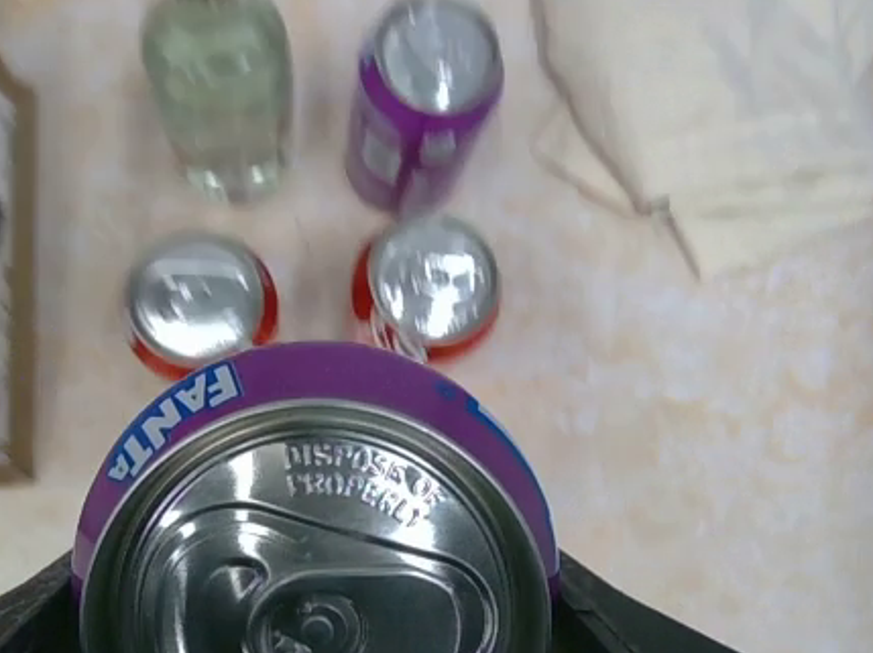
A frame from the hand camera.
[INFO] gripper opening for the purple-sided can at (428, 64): 2.2 inches
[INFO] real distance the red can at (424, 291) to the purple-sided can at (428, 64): 3.9 inches
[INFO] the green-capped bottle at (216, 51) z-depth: 12.3 inches
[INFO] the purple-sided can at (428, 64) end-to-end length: 4.4 inches
